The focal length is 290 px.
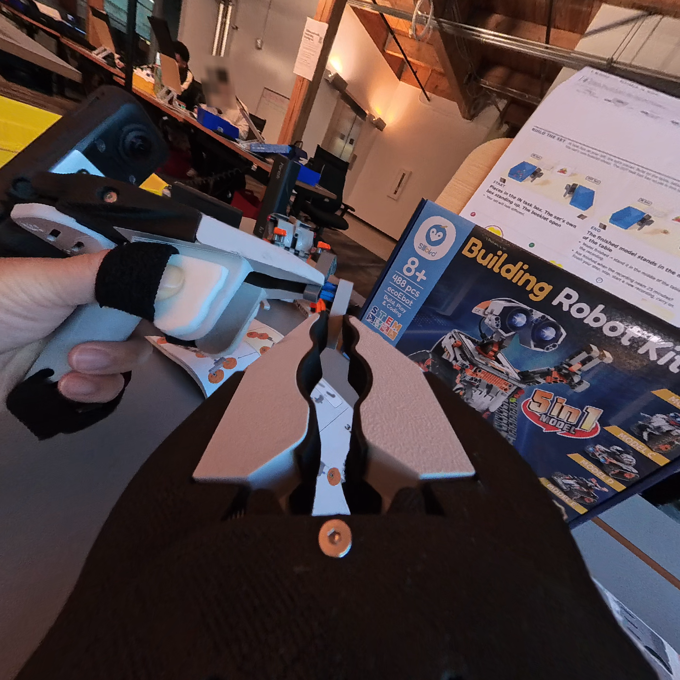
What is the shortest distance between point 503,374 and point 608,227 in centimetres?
23.5

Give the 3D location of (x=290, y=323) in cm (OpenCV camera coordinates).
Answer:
(-7.3, -2.4, 42.3)

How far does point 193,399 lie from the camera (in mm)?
248

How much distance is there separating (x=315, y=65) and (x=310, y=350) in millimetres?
3814

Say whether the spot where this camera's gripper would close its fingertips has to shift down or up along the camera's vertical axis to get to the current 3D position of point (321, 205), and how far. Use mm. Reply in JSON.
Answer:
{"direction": "up", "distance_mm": 1436}

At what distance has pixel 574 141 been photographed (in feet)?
1.187

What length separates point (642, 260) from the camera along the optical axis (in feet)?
1.088

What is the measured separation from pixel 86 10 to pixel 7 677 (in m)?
7.493

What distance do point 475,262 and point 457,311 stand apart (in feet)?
0.173

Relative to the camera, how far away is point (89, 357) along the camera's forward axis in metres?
0.133

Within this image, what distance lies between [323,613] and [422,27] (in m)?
5.629

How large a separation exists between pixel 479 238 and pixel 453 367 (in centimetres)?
14.0

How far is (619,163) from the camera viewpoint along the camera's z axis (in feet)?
1.130

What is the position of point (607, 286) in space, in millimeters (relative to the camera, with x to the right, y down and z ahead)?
(323, -64, 344)

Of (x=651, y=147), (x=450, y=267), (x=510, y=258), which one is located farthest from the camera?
(x=651, y=147)

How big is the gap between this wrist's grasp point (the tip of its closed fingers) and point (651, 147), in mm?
469

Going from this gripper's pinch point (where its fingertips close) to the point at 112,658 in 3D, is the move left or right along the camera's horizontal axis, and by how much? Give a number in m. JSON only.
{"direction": "left", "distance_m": 0.029}

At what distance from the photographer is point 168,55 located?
8.133 feet

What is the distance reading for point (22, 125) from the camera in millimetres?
373

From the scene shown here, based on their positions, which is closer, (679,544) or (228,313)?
(228,313)

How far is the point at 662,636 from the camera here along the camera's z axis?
260mm

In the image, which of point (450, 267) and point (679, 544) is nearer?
point (450, 267)

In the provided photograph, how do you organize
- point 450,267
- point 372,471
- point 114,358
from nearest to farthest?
point 372,471
point 114,358
point 450,267

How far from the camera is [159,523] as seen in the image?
5.6cm

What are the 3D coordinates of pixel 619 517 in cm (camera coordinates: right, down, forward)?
(37.6, 24.0, 38.4)

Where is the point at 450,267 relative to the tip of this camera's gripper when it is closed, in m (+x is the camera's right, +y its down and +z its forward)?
(0.121, -0.065, 0.156)

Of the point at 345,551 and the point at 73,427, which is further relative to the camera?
the point at 73,427
